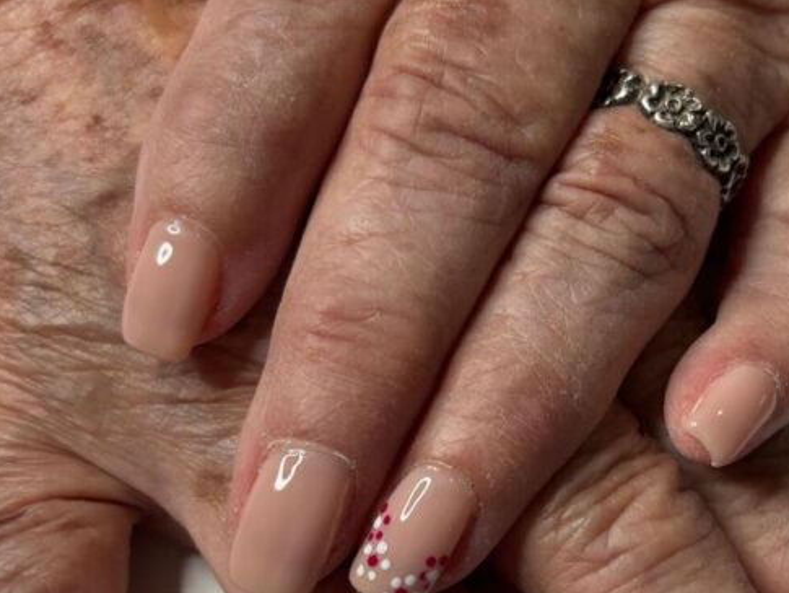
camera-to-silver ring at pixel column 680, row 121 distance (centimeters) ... 20.1
